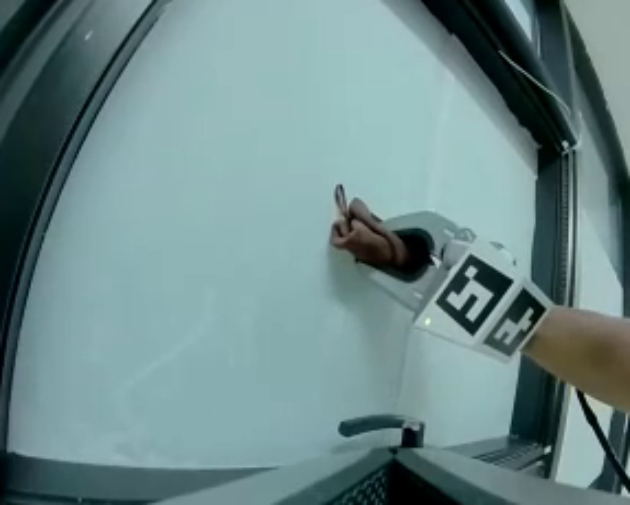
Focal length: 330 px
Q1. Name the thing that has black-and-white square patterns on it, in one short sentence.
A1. It is a white device with printed square markers, worn or held at the end of a person's arm.

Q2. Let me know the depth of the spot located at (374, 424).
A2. About 32.6 centimeters.

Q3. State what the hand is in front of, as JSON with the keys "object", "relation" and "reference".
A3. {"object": "hand", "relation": "in front of", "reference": "large pale panel"}

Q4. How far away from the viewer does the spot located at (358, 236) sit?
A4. About 32.7 centimeters.

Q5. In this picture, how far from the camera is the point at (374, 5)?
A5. About 44.6 centimeters.

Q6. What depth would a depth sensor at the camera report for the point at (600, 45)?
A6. About 112.5 centimeters.

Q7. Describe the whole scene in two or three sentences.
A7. A person's arm reaches in from the right, with a white device bearing black-and-white square markers around the wrist and a hand showing beyond it. Behind it is a large, pale panel set in a dark frame. Dark gripper parts are visible along the bottom of the view.

